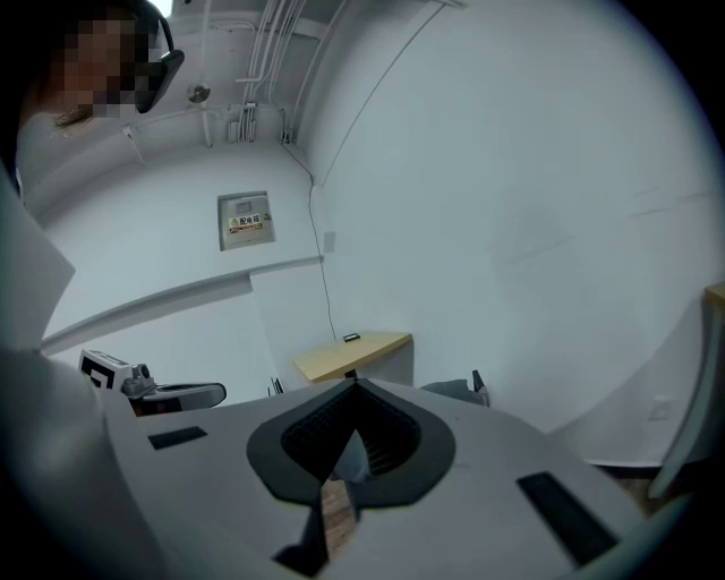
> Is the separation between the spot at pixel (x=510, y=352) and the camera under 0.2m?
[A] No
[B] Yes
[A]
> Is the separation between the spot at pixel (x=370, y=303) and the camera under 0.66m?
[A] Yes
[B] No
[B]
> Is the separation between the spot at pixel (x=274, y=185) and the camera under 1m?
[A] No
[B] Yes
[A]
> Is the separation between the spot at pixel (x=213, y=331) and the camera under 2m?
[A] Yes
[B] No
[A]
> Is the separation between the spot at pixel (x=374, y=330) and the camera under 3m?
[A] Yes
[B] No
[A]
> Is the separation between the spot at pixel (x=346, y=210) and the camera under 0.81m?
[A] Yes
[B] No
[B]
